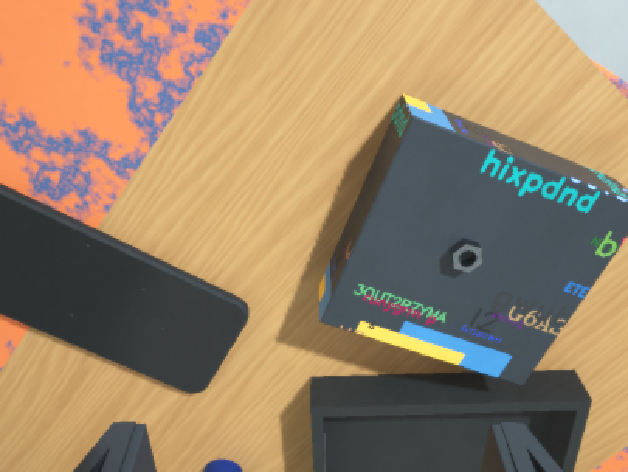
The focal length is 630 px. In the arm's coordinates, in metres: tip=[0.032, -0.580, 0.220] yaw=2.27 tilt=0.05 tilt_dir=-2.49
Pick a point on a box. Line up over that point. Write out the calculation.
Box: pixel (490, 204)
Spot straight below the gripper: (317, 137)
Error right in the image: about 0.076 m
Error up in the image: about -0.018 m
Image right, in the arm's axes = (cos(yaw), sin(yaw)) = (cos(2.27), sin(2.27)) = (-0.644, 0.765)
Image up, in the arm's axes = (-sin(yaw), cos(yaw)) = (-0.765, -0.644)
Move = error right * image right + error up * image up = 0.076 * (-0.644, 0.765) + (-0.018) * (-0.765, -0.644) = (-0.035, 0.070) m
Goal = tip + move = (0.032, -0.580) + (-0.035, 0.070) = (-0.003, -0.510) m
Length of the move = sqrt((-0.035)^2 + 0.070^2) = 0.078 m
Lined up before the move (within 0.02 m)? 0.078 >= 0.02, so no
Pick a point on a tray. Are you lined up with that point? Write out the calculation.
Tray: pixel (424, 468)
Spot straight below the gripper: (317, 137)
Error right in the image: about 0.070 m
Error up in the image: about -0.218 m
Image right, in the arm's axes = (cos(yaw), sin(yaw)) = (cos(2.27), sin(2.27)) = (-0.644, 0.765)
Image up, in the arm's axes = (-sin(yaw), cos(yaw)) = (-0.765, -0.644)
Move = error right * image right + error up * image up = 0.070 * (-0.644, 0.765) + (-0.218) * (-0.765, -0.644) = (0.122, 0.194) m
Goal = tip + move = (0.032, -0.580) + (0.122, 0.194) = (0.154, -0.386) m
Length of the move = sqrt(0.122^2 + 0.194^2) = 0.229 m
Lined up (within 0.02 m)? 0.229 >= 0.02, so no
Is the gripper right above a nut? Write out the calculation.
Nut: pixel (470, 261)
Spot straight below the gripper: (317, 137)
Error right in the image: about 0.071 m
Error up in the image: about -0.045 m
Image right, in the arm's axes = (cos(yaw), sin(yaw)) = (cos(2.27), sin(2.27)) = (-0.644, 0.765)
Image up, in the arm's axes = (-sin(yaw), cos(yaw)) = (-0.765, -0.644)
Move = error right * image right + error up * image up = 0.071 * (-0.644, 0.765) + (-0.045) * (-0.765, -0.644) = (-0.011, 0.083) m
Goal = tip + move = (0.032, -0.580) + (-0.011, 0.083) = (0.021, -0.497) m
Length of the move = sqrt((-0.011)^2 + 0.083^2) = 0.084 m
Lined up (within 0.02 m)? 0.084 >= 0.02, so no
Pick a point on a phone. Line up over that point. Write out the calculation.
Phone: pixel (93, 289)
Spot straight below the gripper: (317, 137)
Error right in the image: about -0.120 m
Error up in the image: about -0.079 m
Image right, in the arm's axes = (cos(yaw), sin(yaw)) = (cos(2.27), sin(2.27)) = (-0.644, 0.765)
Image up, in the arm's axes = (-sin(yaw), cos(yaw)) = (-0.765, -0.644)
Move = error right * image right + error up * image up = -0.120 * (-0.644, 0.765) + (-0.079) * (-0.765, -0.644) = (0.138, -0.041) m
Goal = tip + move = (0.032, -0.580) + (0.138, -0.041) = (0.170, -0.621) m
Length of the move = sqrt(0.138^2 + (-0.041)^2) = 0.144 m
Lined up before the move (within 0.02 m)? 0.144 >= 0.02, so no
